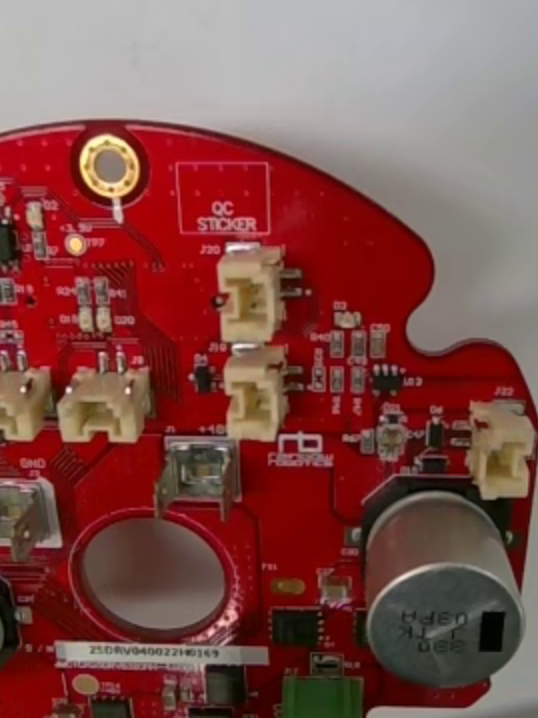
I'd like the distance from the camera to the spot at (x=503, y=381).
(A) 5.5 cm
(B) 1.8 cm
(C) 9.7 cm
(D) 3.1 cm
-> C
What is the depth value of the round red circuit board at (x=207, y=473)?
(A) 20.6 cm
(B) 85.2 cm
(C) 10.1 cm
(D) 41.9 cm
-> C
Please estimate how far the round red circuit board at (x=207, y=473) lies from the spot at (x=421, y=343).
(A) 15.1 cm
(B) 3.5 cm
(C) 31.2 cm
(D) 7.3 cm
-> B
